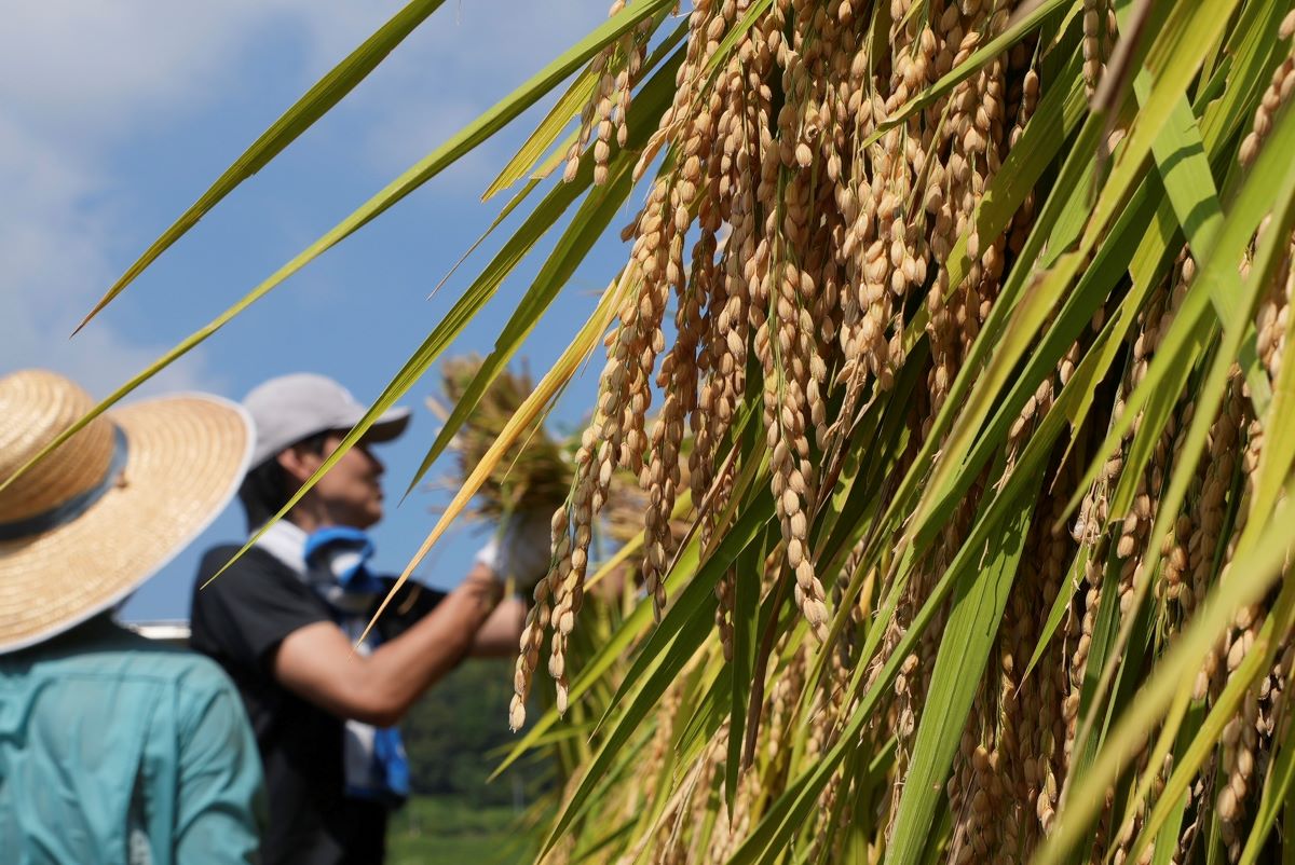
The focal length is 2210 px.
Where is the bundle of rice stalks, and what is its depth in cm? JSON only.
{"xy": [522, 460], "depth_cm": 347.0}
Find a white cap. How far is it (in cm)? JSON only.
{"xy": [310, 413], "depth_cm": 352.2}
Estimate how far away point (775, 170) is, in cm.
178.6
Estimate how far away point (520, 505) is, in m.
3.577
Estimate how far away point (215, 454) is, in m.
3.333
